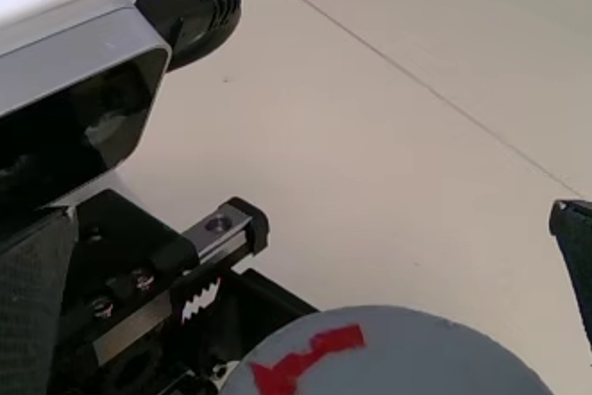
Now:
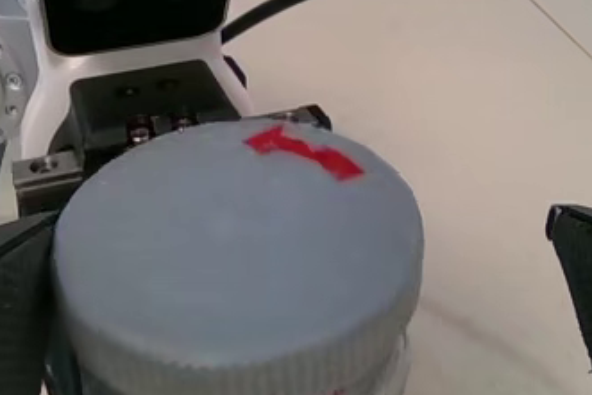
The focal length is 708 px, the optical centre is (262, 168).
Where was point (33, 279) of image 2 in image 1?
on the gripper
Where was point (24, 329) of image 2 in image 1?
on the gripper
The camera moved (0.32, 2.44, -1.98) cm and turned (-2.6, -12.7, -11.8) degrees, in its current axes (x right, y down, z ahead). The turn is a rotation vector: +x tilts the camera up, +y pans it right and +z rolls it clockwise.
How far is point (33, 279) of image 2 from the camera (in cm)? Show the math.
Same point in image 1: it moves with the camera, so can't triangulate
Depth ≈ 8.6 cm
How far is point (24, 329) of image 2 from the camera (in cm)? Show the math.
Same point in image 1: it moves with the camera, so can't triangulate
Depth ≈ 8.2 cm
